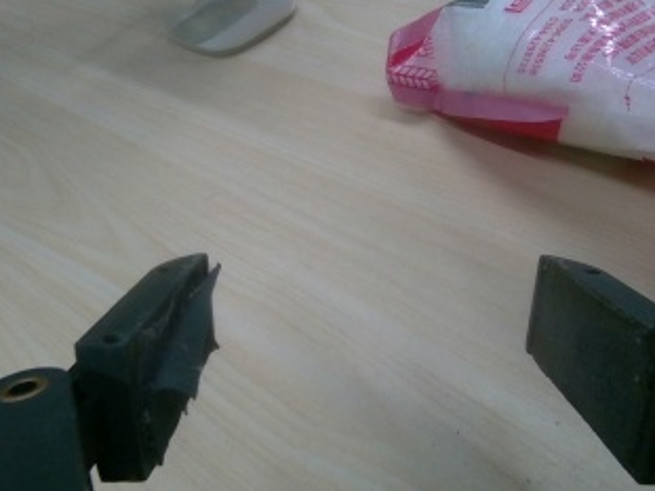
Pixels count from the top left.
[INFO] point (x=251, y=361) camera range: 0.148 metres
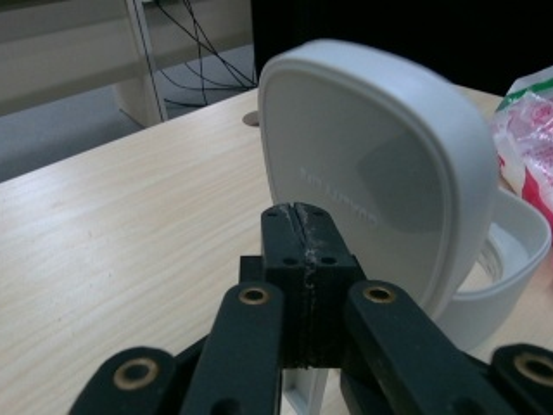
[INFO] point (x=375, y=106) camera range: 0.079 metres
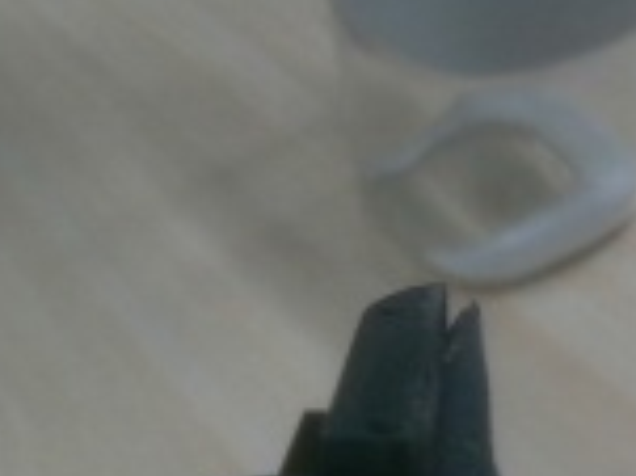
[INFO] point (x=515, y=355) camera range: 0.225 metres
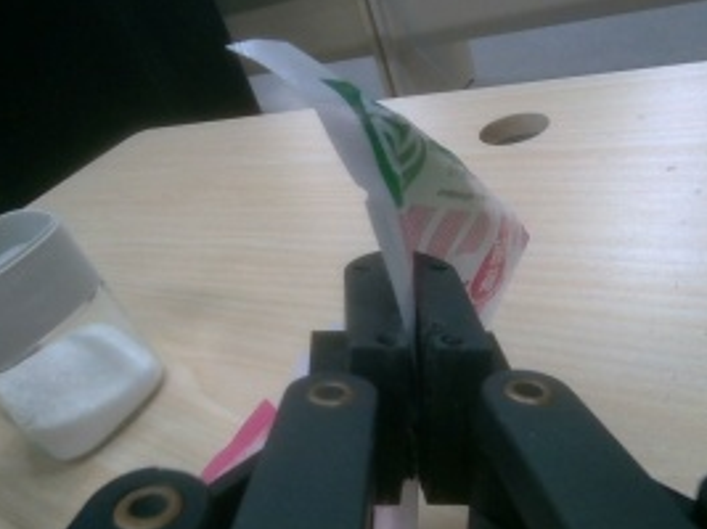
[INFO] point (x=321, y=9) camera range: 1.740 metres
